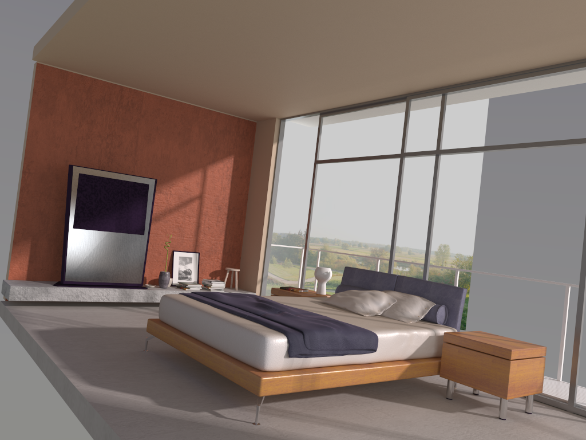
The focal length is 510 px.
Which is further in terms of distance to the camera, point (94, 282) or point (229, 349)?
point (94, 282)

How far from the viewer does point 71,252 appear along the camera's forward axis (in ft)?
21.7

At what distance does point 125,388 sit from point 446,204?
23124mm

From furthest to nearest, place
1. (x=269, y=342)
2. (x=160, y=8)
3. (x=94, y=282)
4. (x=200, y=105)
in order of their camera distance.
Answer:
1. (x=200, y=105)
2. (x=94, y=282)
3. (x=160, y=8)
4. (x=269, y=342)

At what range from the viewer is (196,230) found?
820cm

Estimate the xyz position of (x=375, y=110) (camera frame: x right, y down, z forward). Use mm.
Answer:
(1167, -1557, 7211)

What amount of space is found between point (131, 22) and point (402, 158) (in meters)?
3.40

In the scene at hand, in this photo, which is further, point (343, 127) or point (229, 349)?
point (343, 127)

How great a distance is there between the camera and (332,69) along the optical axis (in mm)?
5683

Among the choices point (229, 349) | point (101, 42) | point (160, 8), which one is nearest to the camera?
point (229, 349)

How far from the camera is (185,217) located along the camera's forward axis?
8.07 m

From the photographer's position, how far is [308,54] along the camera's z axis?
210 inches

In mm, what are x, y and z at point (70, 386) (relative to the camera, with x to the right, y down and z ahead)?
(-1643, 1226, 3741)

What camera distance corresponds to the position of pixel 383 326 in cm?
438

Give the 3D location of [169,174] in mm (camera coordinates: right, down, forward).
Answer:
(-1922, -706, 7871)

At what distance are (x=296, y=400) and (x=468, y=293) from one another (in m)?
22.7

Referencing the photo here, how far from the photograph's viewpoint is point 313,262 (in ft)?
82.4

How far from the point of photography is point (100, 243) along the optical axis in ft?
22.5

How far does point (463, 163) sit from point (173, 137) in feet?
65.9

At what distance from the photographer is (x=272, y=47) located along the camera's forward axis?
5.25 meters

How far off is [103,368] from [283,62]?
361cm

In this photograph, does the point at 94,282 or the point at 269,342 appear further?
the point at 94,282

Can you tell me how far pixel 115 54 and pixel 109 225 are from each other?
225cm
